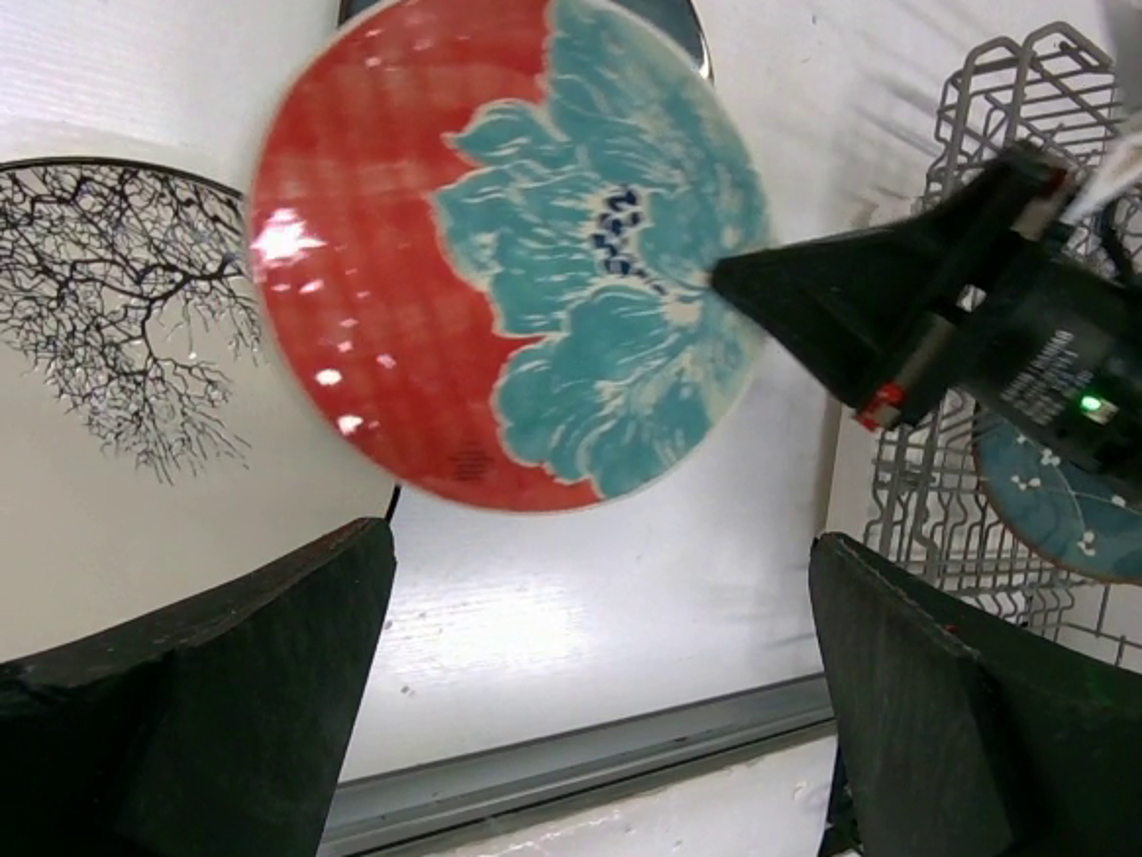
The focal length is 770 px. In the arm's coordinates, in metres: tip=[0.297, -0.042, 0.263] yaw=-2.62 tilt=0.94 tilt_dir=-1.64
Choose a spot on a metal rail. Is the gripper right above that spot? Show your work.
Metal rail: pixel (568, 761)
Where the gripper would land: (285, 427)
Error right in the image ≈ 0.159 m
Error up in the image ≈ -0.224 m
Image right, in the arm's axes = (cos(yaw), sin(yaw)) = (cos(-2.62), sin(-2.62)) = (-0.867, -0.498)
Image up, in the arm's axes = (-sin(yaw), cos(yaw)) = (0.498, -0.867)
Move = error right × image right + error up × image up = 0.159 × (-0.867, -0.498) + (-0.224) × (0.498, -0.867) = (-0.249, 0.115) m
New position = tip + move = (0.297, -0.042) + (-0.249, 0.115) = (0.048, 0.073) m
Length of the move = √((-0.249)² + 0.115²) = 0.274 m
Lined up (within 0.02 m)? 0.274 ≥ 0.02, so no
